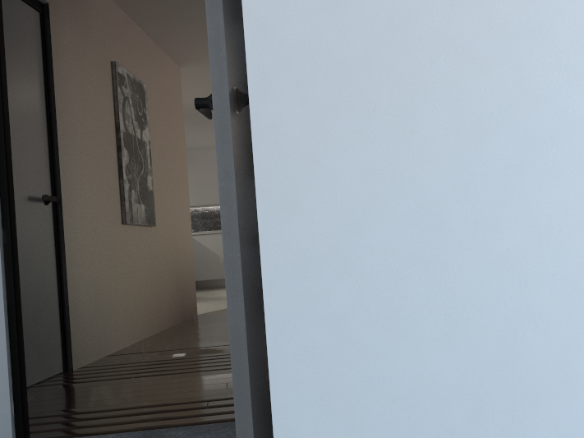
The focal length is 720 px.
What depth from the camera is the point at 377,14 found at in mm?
1057

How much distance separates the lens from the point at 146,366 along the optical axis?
4081mm

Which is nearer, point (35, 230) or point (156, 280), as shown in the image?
point (35, 230)

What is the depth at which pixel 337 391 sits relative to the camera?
104cm

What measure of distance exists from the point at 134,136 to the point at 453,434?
4816 mm

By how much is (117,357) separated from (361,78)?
3.82m

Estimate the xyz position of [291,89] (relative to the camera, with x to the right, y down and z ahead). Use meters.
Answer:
(0.00, -0.19, 1.07)

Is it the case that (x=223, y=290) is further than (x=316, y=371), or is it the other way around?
(x=223, y=290)

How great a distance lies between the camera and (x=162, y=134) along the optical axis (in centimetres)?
647

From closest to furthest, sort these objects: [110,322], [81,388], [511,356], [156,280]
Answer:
1. [511,356]
2. [81,388]
3. [110,322]
4. [156,280]

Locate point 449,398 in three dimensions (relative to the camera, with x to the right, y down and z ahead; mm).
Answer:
(228, 260, 1031)

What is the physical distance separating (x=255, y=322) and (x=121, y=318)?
341cm

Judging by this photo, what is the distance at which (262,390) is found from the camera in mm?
1820

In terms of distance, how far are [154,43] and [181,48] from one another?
0.31m

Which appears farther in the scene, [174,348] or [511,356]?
[174,348]

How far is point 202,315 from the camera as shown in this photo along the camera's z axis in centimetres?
723

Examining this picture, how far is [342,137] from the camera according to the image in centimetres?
106

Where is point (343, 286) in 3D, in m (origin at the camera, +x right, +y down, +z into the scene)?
(0.08, 0.10, 1.05)

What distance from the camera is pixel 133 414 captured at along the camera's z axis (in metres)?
2.83

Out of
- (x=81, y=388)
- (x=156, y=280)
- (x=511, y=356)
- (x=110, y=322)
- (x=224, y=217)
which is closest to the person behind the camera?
(x=511, y=356)

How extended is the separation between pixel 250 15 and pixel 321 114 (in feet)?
0.59

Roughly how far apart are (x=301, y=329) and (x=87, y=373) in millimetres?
3212

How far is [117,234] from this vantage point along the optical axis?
16.6 ft
